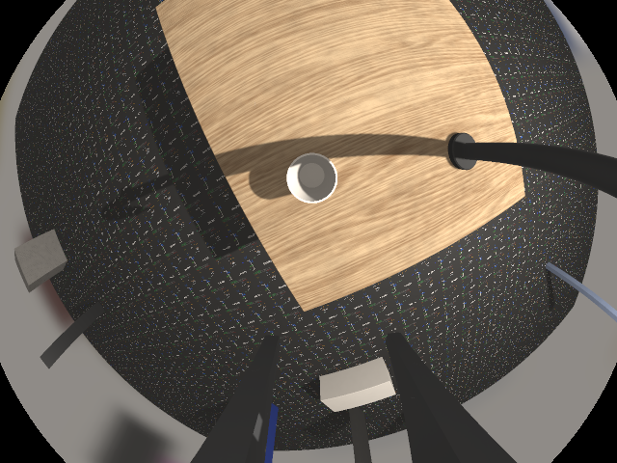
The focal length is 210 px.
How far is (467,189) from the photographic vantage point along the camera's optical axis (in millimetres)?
410

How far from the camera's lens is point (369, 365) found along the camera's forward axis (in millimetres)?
1419

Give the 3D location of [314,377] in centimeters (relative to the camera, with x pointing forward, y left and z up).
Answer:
(153.4, -5.5, -129.3)

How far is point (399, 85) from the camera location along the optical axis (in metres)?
0.343

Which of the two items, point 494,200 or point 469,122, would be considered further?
point 494,200

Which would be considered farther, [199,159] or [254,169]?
[199,159]

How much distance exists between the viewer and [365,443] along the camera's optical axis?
4.378 feet

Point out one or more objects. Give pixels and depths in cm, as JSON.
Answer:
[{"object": "cup", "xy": [311, 177], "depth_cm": 40.9}]

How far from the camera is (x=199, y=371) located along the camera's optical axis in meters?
1.597

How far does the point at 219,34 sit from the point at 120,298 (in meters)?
2.198

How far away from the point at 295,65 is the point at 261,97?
102 millimetres

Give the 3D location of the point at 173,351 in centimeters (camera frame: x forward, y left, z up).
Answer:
(151.4, 133.7, -118.5)

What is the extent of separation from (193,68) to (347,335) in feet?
5.294

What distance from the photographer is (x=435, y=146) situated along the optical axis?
0.383m

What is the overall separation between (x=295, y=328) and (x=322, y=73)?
140.3 centimetres

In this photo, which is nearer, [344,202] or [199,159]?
[344,202]

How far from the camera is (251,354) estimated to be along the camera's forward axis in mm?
1441

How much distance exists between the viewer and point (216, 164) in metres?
0.997
